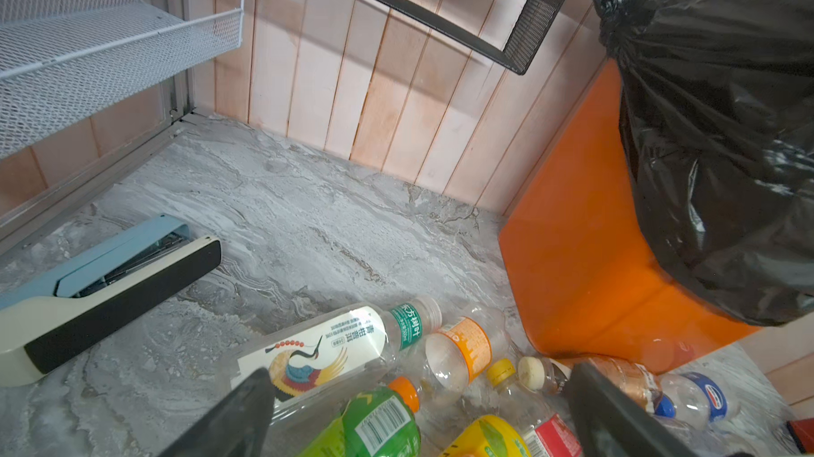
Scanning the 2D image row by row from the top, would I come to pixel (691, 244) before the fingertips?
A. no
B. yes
B.
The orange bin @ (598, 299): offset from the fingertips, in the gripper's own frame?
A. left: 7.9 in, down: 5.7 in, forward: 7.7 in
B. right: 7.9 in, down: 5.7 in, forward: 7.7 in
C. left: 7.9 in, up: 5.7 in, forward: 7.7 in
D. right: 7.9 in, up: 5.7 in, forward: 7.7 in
B.
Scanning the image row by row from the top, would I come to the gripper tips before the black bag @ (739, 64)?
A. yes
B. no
B.
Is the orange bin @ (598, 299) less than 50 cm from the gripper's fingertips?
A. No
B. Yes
B.
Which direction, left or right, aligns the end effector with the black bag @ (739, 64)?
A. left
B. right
B.
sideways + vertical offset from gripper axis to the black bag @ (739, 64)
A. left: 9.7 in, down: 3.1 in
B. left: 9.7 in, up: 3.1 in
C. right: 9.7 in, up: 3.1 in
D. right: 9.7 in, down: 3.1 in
C.
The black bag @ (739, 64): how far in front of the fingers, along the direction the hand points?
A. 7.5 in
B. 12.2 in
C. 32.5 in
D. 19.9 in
A.
